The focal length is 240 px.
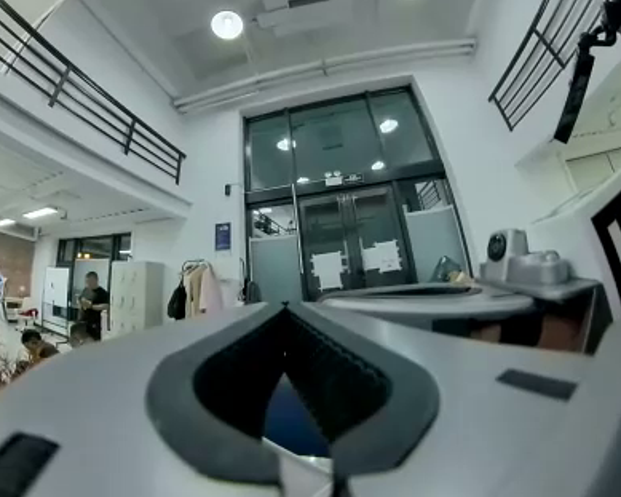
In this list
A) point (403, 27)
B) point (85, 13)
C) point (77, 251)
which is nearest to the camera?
point (85, 13)

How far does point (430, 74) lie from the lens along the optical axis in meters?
3.751

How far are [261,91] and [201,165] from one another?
1.944 metres

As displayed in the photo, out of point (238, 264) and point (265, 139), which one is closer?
point (238, 264)

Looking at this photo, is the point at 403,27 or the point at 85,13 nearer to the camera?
the point at 85,13

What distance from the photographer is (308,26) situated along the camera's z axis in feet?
10.037

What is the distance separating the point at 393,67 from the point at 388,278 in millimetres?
4012

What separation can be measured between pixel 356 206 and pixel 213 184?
2583 mm

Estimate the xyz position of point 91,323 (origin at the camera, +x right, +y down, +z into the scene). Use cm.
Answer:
(-310.1, 129.0, 278.7)

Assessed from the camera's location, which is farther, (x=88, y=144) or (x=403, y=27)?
(x=403, y=27)

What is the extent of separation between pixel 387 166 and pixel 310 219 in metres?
1.635

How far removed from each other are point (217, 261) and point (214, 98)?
3204 millimetres

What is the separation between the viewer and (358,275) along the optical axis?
385.4 centimetres

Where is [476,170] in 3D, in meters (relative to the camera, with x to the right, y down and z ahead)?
(2.753, -1.141, 3.469)

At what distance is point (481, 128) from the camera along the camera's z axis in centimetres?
349.9

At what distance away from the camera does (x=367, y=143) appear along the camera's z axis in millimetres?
4120

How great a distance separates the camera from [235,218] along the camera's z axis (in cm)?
389.5

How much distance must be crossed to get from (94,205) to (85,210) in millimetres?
452

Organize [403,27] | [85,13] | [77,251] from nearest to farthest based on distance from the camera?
[85,13] → [403,27] → [77,251]

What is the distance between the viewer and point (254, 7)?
2.808 meters

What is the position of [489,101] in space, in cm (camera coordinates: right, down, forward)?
(344.9, -250.5, 347.3)

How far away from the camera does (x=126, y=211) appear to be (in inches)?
152.83

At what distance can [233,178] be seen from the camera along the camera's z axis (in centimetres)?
399.8
